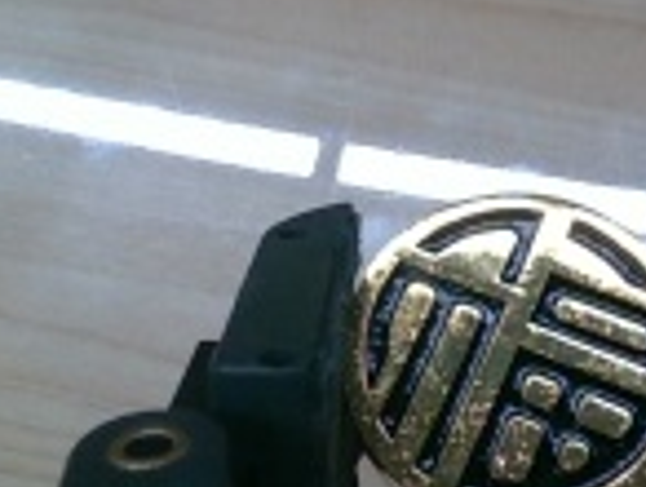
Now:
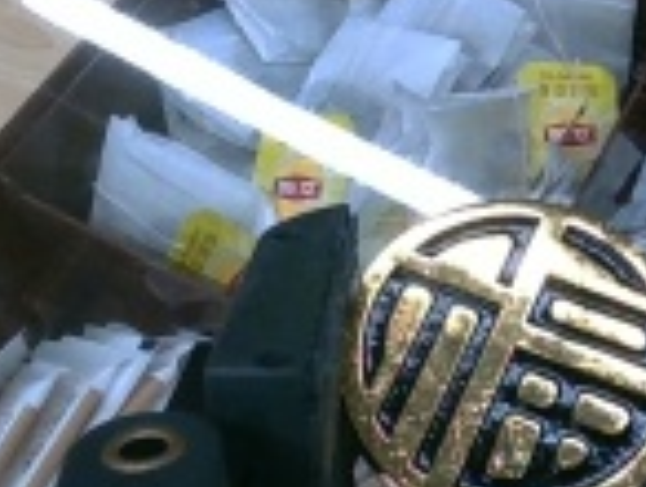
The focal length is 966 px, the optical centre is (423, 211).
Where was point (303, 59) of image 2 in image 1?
out of view
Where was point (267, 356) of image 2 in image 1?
on the gripper
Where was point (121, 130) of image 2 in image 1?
out of view
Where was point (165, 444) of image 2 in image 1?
on the gripper
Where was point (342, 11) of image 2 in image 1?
out of view
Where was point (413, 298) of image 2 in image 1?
moved
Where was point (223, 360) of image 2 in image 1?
on the gripper
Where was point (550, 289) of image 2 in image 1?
moved
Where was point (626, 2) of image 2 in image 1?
out of view
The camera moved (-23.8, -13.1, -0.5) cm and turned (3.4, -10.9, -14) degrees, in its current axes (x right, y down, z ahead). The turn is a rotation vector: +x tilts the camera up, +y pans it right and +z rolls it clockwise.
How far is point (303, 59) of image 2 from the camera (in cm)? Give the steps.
Match in image 1: out of view, so can't triangulate
Estimated depth ~ 25.6 cm
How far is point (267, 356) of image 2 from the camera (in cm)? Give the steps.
Match in image 1: it moves with the camera, so can't triangulate
Estimated depth ~ 7.5 cm
